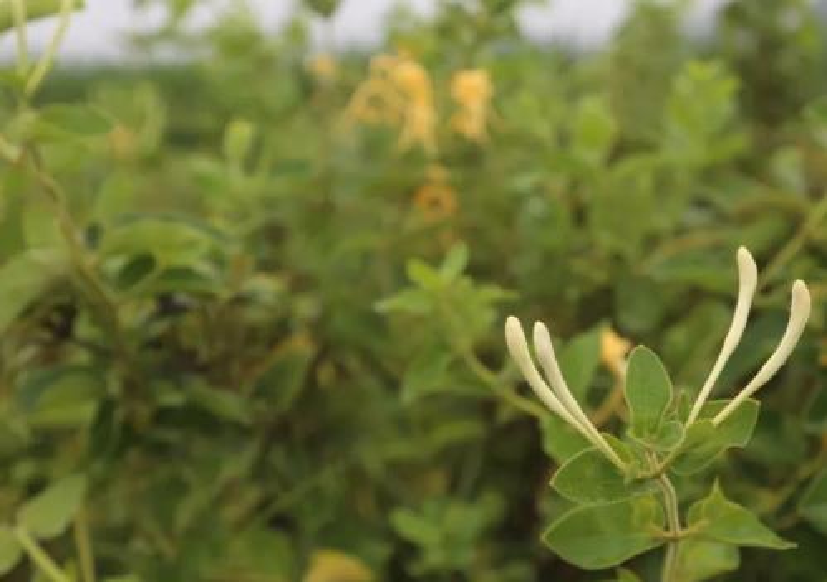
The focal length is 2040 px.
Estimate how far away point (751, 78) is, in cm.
111.3
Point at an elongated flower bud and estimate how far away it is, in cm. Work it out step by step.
Pixel: (733, 327)
Endpoints: (691, 423), (753, 259)
Span in the image = √((753 − 691)² + (423 − 259)²) = 175 px
Actual span ≈ 3.7 cm
Depth = focal length × actual span / span in the image = 2040 × 3.7 / 175 = 43.1 cm
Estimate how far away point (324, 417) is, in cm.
73.0
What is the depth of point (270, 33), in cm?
110.1
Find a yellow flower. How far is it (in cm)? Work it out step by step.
Pixel: (398, 100)
Endpoints: (370, 63), (435, 150)
Span in the image = √((435 − 370)² + (150 − 63)²) = 109 px
Actual span ≈ 4.6 cm
Depth = focal length × actual span / span in the image = 2040 × 4.6 / 109 = 86.1 cm
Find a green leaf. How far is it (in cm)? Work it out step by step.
Pixel: (163, 241)
Endpoints: (105, 239), (224, 242)
Span in the image = √((224 − 105)² + (242 − 239)²) = 119 px
Actual span ≈ 3.6 cm
Depth = focal length × actual span / span in the image = 2040 × 3.6 / 119 = 61.7 cm
